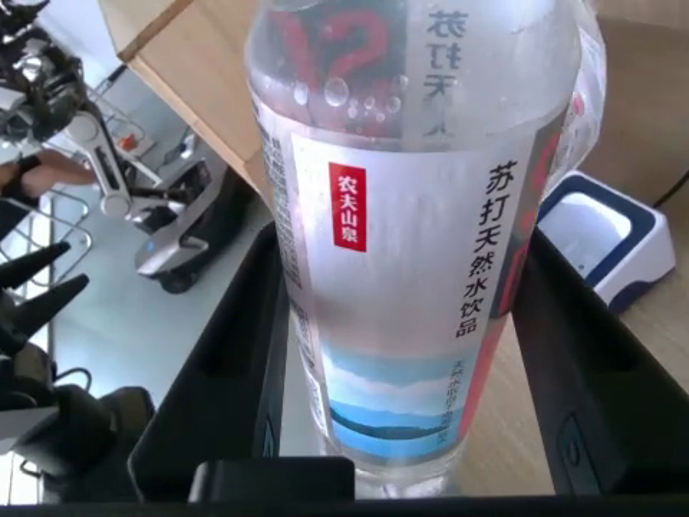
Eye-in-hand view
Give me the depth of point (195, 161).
222 cm
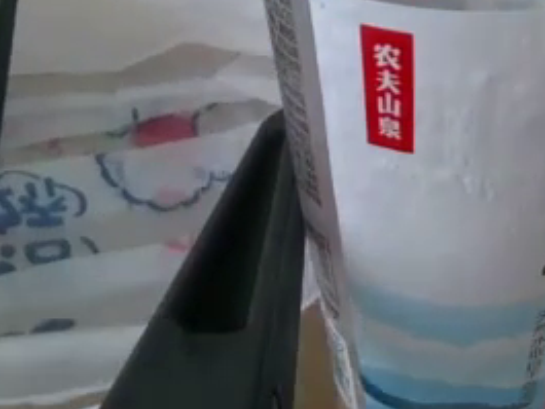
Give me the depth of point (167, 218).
32 cm
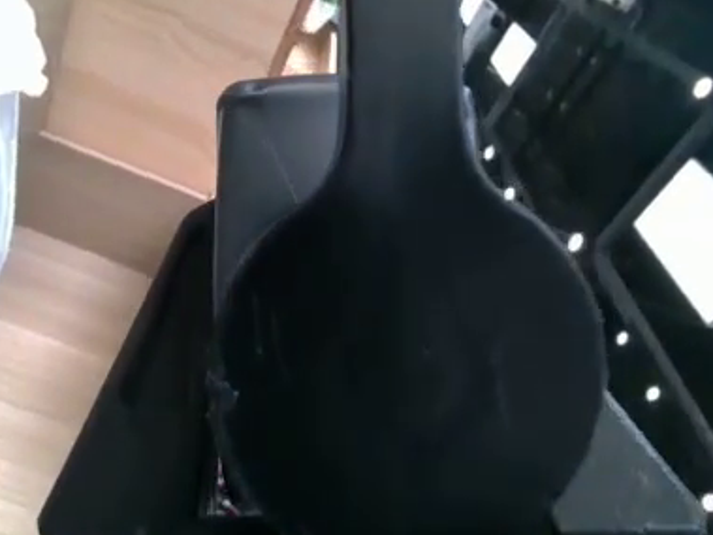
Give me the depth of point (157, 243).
82 cm
